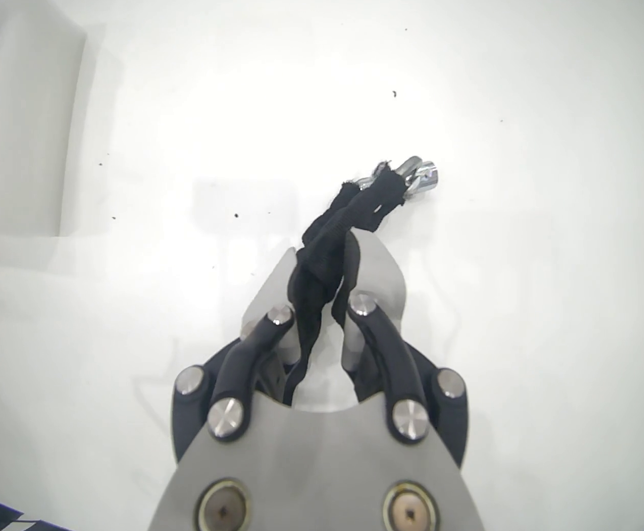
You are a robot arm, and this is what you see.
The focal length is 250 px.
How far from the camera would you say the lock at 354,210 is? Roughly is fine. 13 centimetres
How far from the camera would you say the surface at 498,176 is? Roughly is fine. 16 centimetres
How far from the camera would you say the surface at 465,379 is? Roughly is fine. 18 centimetres
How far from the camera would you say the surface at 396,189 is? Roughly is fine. 13 centimetres
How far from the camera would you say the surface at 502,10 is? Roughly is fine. 16 centimetres
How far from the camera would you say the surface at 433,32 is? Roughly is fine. 16 centimetres
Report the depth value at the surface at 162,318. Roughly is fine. 17 centimetres
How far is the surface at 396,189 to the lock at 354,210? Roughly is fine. 3 centimetres
